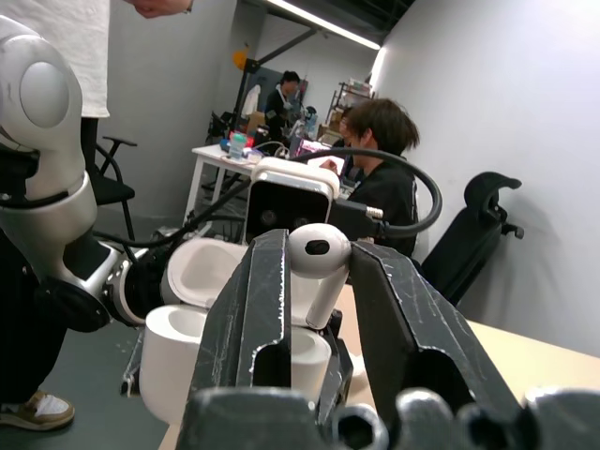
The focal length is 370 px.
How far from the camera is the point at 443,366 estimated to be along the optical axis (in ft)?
0.195

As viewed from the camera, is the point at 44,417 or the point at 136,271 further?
the point at 44,417

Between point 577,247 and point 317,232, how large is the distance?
1.064 metres

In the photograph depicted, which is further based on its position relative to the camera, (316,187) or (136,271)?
(136,271)

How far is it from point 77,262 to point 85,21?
79.8 cm

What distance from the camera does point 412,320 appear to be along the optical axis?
0.208 feet

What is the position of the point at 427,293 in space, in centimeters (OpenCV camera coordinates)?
(2.5, 1.3, 6.9)

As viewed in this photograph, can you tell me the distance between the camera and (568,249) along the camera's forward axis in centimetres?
92.2

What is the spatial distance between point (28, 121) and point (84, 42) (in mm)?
817

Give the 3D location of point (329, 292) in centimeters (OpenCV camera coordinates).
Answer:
(1.3, 2.6, 14.0)

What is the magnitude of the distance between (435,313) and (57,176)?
28.4 cm

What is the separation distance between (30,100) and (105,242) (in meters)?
0.156

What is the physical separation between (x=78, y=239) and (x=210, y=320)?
0.301 meters

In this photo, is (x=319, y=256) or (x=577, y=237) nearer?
(x=319, y=256)

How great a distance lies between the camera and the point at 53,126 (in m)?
0.237

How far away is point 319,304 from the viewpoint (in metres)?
0.149

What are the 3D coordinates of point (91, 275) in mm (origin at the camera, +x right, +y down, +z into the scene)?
(-178, 45, 321)

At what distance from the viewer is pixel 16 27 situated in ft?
0.708

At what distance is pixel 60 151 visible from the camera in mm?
254

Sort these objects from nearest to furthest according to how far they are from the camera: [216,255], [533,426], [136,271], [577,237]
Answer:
[533,426] < [216,255] < [136,271] < [577,237]

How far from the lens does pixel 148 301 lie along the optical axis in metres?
0.318

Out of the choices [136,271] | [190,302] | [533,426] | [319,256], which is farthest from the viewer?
[136,271]

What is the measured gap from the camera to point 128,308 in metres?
0.323
